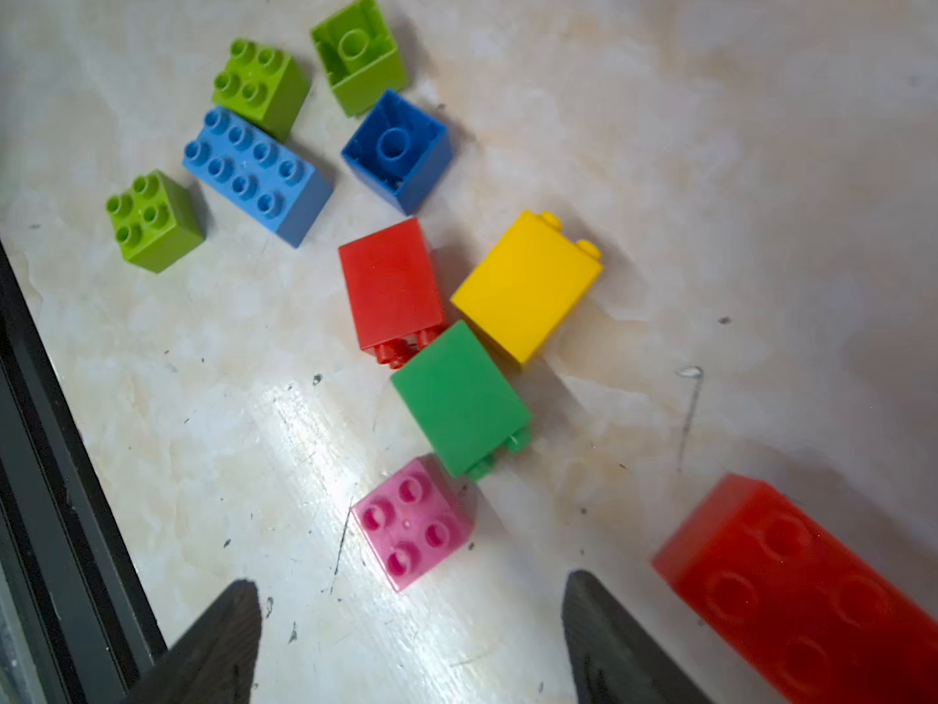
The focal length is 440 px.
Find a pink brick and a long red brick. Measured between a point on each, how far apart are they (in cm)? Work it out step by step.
Pink brick: at (412, 518), depth: about 15.6 cm
Long red brick: at (821, 600), depth: about 9.2 cm
Gap in the image plane: about 8.5 cm
Depth gap = 15.6 - 9.2 = 6.4 cm
Total distance = sqrt(gap in the image plane^2 + depth gap^2) = sqrt(8.5^2 + 6.4^2) = 10.6 cm
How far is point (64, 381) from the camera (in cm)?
23.0
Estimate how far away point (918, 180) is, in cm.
14.9
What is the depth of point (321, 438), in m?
0.190
